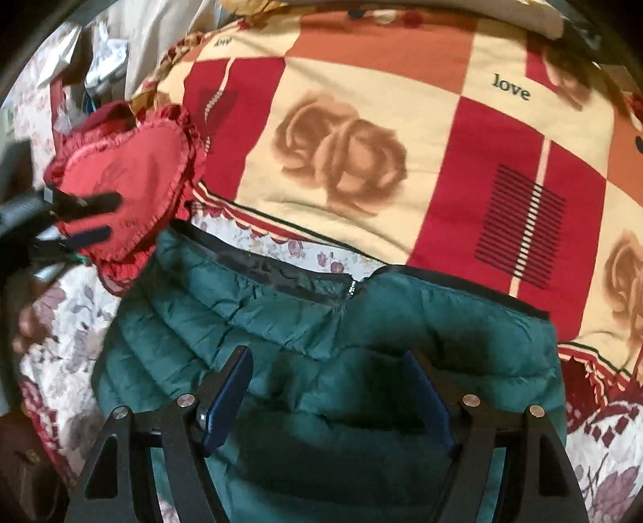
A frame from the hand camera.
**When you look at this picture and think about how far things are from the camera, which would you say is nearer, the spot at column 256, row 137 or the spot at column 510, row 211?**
The spot at column 510, row 211.

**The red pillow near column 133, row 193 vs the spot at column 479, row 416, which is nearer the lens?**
The spot at column 479, row 416.

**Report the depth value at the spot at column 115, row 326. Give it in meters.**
0.183 meters.

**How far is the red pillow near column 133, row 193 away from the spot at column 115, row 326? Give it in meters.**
0.317 meters.

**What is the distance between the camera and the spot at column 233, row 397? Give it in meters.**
0.085 meters.

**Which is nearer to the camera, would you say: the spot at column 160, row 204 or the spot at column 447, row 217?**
The spot at column 447, row 217.

